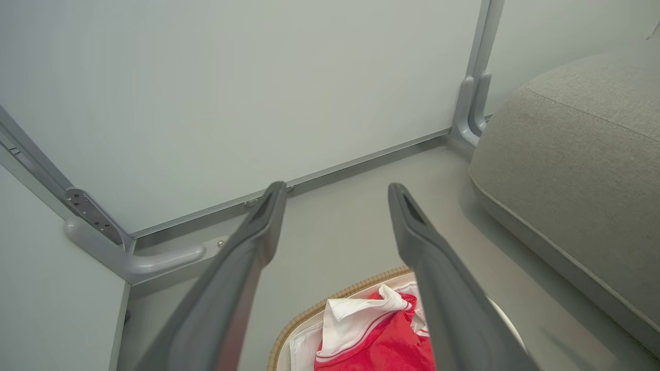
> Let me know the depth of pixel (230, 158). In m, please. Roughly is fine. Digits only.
0.56
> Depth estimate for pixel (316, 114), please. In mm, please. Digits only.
580
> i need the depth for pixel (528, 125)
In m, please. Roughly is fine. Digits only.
0.41
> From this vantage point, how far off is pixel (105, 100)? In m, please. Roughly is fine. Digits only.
0.40
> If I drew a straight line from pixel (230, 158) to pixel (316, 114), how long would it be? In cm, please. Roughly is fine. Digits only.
22
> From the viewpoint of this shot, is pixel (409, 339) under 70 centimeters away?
Yes
